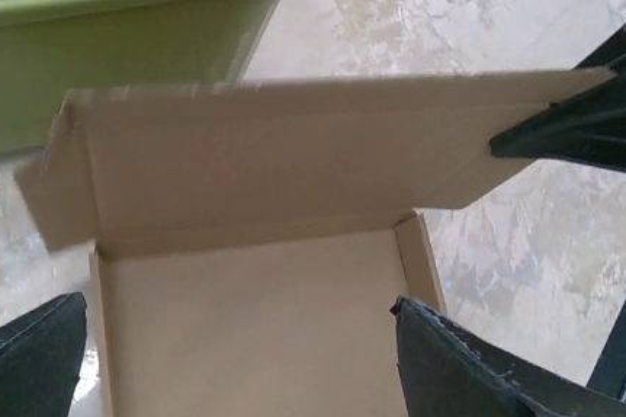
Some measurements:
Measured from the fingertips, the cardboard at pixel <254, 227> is 19.0 cm away.
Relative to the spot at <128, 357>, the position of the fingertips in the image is higher.
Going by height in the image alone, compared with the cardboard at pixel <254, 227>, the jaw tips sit lower.
